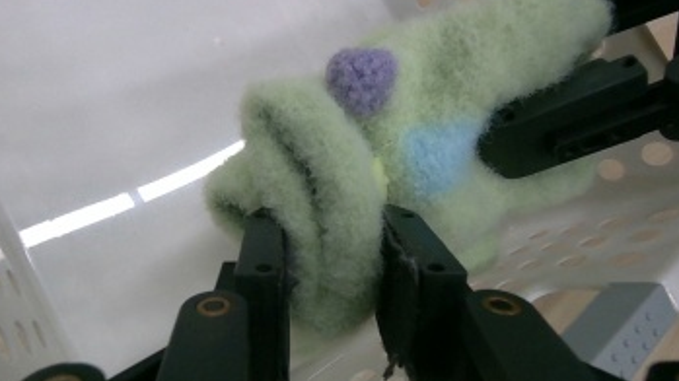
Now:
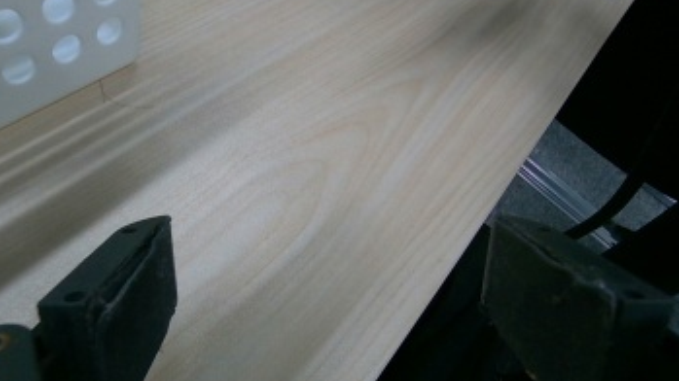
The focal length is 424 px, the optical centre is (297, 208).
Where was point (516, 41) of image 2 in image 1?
out of view
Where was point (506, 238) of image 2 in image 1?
on the gripper
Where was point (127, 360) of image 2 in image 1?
on the gripper
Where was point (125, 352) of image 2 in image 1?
on the gripper
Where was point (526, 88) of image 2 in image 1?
out of view
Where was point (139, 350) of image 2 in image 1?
on the gripper
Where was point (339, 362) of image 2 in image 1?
out of view
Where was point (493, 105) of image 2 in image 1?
out of view
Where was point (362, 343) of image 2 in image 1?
out of view
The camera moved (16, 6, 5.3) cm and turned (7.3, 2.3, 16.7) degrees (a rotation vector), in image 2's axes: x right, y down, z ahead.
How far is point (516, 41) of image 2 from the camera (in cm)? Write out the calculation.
Same point in image 1: out of view, so can't triangulate
Estimated depth ≈ 24.7 cm
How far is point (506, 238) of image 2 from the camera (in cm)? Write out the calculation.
Same point in image 1: it moves with the camera, so can't triangulate
Estimated depth ≈ 8.0 cm
